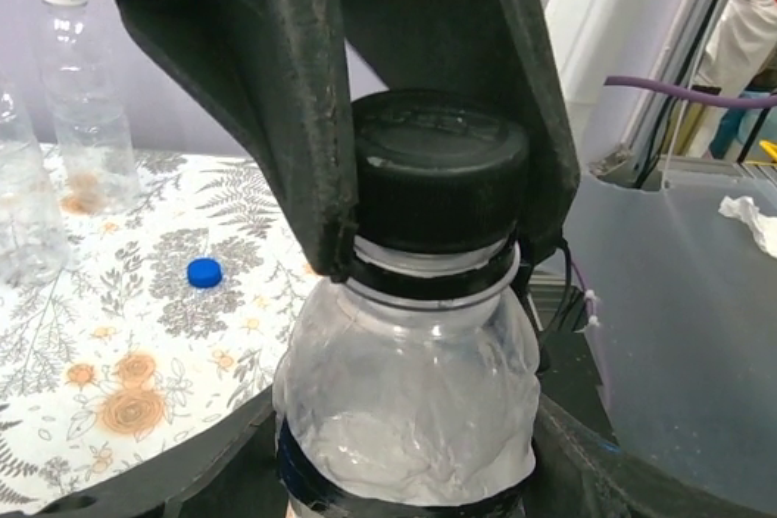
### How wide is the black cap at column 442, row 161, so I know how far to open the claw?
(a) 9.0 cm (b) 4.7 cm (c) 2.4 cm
(c)

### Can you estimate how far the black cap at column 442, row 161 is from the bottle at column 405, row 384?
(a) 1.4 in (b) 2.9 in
(a)

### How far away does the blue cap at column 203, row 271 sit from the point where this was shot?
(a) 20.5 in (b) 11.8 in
(a)

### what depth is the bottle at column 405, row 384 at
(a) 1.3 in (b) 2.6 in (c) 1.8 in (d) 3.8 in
(d)

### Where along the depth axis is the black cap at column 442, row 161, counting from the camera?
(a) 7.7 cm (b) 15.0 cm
(a)

